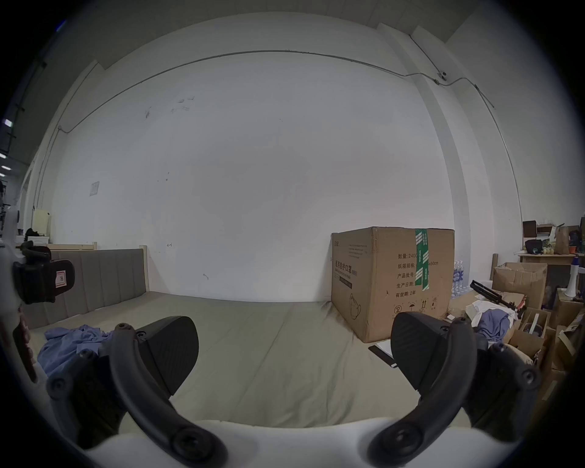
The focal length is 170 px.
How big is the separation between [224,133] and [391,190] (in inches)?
58.24

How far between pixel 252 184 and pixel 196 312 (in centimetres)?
94.1

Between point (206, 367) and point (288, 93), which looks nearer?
point (206, 367)

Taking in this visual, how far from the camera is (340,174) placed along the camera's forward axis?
126.3 centimetres

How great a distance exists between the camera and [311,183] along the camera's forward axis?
1246mm

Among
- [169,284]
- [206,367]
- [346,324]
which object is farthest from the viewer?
[169,284]

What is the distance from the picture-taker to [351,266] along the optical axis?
0.841m

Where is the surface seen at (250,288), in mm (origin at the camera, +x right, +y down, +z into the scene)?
(-298, 387, 1181)

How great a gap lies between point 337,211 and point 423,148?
1.277 meters

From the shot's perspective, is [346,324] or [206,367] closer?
[206,367]

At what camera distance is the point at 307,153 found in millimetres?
1256

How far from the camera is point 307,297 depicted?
120.4 centimetres

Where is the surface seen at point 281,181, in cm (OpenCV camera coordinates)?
(-8.0, -39.0, 123.3)

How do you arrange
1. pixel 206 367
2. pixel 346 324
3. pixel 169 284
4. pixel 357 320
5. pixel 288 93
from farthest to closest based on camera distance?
1. pixel 288 93
2. pixel 169 284
3. pixel 346 324
4. pixel 357 320
5. pixel 206 367

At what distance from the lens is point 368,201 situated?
1268 millimetres

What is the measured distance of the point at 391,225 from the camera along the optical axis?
1274 millimetres

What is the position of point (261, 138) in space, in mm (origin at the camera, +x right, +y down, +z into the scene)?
(-243, -769, 1239)

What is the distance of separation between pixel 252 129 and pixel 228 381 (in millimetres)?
1567

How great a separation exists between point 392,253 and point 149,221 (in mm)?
1707

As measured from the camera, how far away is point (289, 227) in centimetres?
122.2

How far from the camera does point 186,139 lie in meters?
1.195

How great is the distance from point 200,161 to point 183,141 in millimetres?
319

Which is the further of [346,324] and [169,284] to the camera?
[169,284]
